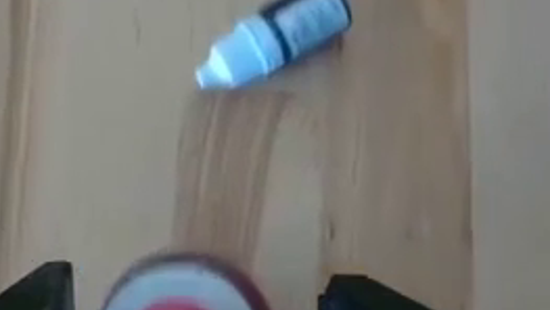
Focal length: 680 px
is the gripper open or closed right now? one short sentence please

the gripper looks open, with a wide gap between its two dark fingers.

What depth would a depth sensor at the camera report for pixel x=24, y=153? Roughly is fine. Tell me briefly.

Somewhere near 207 millimeters.

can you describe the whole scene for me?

a small dropper-style bottle with a pale blue-white tip and a dark band lies on its side on a light wood-grain surface, near the top. at the bottom edge there's part of a round object with a dark rim, a whitish top and a pinkish-red middle, sitting between two dark gripper fingers. the picture is a bit blurry.

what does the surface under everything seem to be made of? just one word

wood

